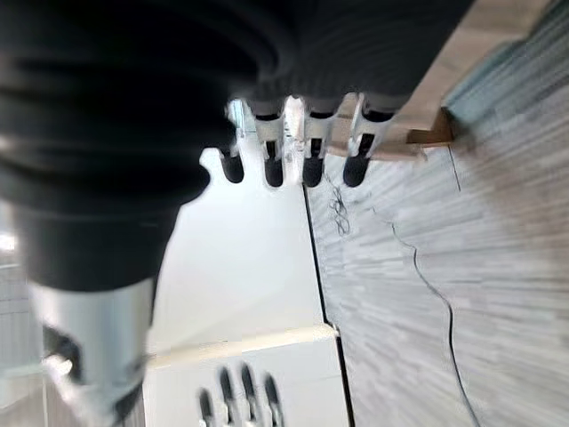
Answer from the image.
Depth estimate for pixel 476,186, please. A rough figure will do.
3 feet
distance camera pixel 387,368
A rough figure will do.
5 feet
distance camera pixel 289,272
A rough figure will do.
9 feet
